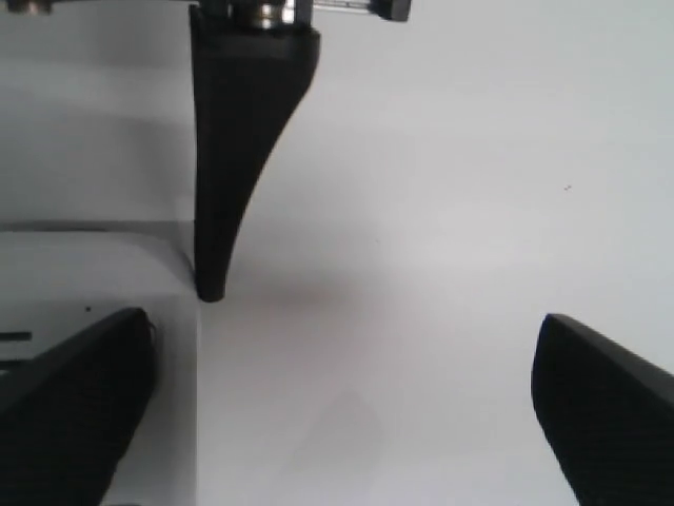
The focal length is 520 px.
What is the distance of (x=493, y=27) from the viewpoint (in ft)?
0.667

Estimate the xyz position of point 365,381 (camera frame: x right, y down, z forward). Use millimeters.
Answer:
(9, 45, 155)

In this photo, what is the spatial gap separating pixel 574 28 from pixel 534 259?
4.01 inches

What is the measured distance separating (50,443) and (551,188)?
170 millimetres

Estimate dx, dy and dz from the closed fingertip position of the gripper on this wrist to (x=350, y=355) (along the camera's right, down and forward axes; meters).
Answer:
(0.003, 0.004, 0.036)

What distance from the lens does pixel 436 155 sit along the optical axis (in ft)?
0.597

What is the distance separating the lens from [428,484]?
15.2cm

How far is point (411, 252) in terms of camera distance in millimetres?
170

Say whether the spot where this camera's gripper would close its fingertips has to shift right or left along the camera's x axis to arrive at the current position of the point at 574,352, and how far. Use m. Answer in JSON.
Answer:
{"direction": "right", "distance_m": 0.045}

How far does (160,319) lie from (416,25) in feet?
0.463

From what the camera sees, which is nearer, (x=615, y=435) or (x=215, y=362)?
(x=615, y=435)

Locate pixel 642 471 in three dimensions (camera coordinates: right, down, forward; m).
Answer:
(0.048, 0.038, 0.082)

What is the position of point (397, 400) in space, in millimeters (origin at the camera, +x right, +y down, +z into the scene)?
(18, 50, 156)

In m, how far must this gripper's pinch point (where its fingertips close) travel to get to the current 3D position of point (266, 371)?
0.037

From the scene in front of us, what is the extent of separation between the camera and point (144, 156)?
158mm

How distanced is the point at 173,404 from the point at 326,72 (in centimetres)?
11.8

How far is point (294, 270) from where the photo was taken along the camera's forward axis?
0.522 feet

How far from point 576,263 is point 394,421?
0.281 ft

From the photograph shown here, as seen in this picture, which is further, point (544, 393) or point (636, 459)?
point (544, 393)

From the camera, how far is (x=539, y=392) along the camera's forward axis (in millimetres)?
118

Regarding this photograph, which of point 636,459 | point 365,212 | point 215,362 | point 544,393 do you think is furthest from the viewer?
point 365,212

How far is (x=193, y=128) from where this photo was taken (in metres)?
0.164

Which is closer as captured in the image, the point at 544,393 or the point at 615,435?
the point at 615,435

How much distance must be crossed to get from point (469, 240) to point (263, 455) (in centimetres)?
9.3

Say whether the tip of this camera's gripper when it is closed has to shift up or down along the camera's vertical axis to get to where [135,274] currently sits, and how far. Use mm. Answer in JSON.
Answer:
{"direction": "up", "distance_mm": 24}

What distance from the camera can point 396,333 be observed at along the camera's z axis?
0.161 meters

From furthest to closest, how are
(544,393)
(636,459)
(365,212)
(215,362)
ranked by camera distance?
(365,212) → (215,362) → (544,393) → (636,459)
